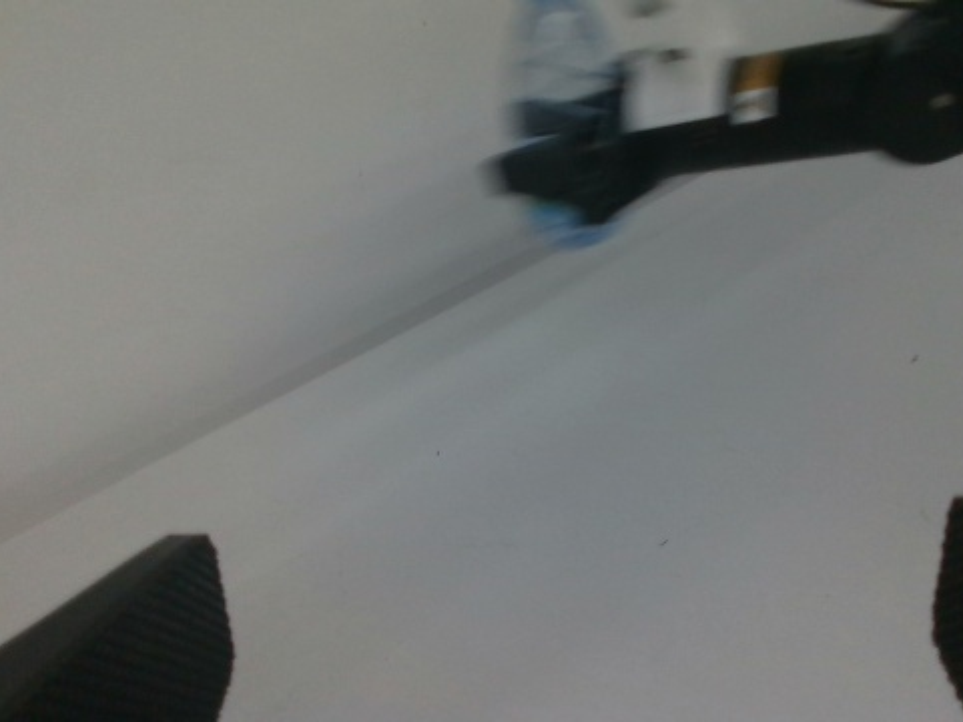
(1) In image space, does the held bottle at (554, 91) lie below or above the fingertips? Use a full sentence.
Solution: The held bottle at (554, 91) appears above the fingertips in the image.
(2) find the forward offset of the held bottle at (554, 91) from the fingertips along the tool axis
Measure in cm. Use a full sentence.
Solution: The along-axis distance from the fingertips to the held bottle at (554, 91) works out to 38.6 centimeters.
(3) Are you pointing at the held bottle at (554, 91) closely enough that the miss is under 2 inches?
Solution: yep
